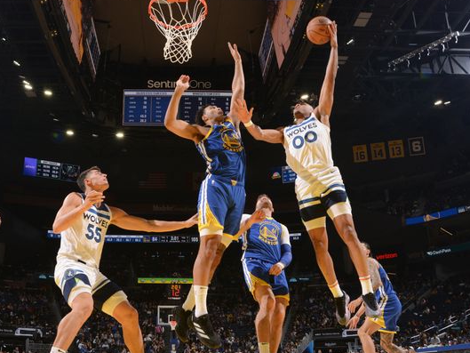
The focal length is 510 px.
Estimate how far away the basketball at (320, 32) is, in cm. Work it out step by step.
Opposite edges: (318, 16), (318, 45)
Real span ≈ 32.2 cm
Span in the image = 45 − 16 = 29 px
Distance = focal length × real span ÷ span in the image = 510 × 32.2 ÷ 29 = 566.3 cm
